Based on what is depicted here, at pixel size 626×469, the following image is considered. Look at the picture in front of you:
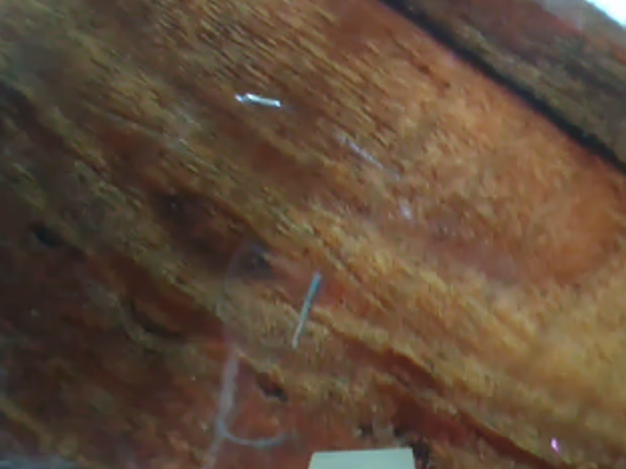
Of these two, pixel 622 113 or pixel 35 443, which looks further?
pixel 35 443

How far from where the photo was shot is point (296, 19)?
49.2 cm

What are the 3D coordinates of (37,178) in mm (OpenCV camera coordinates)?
(-149, -30, 507)

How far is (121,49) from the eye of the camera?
500 mm

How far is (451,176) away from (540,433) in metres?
0.15

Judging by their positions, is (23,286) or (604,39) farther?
(23,286)

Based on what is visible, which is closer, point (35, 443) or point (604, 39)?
point (604, 39)

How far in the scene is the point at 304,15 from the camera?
491 millimetres

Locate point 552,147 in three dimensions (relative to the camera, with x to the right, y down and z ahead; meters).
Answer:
(0.129, -0.047, 0.485)

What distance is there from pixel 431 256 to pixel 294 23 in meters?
0.15

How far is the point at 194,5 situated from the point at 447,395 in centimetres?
25.2

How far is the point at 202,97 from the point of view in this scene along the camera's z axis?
0.50 metres

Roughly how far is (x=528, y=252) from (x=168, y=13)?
0.23 metres

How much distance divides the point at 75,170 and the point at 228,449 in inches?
6.87

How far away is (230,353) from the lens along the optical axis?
50.4cm

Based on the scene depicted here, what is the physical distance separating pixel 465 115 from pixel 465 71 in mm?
24

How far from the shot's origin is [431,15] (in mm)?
486

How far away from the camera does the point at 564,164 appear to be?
1.590ft

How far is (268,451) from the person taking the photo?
505mm

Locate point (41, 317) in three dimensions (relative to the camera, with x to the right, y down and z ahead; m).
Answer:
(-0.148, 0.045, 0.511)

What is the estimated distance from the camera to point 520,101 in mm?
485
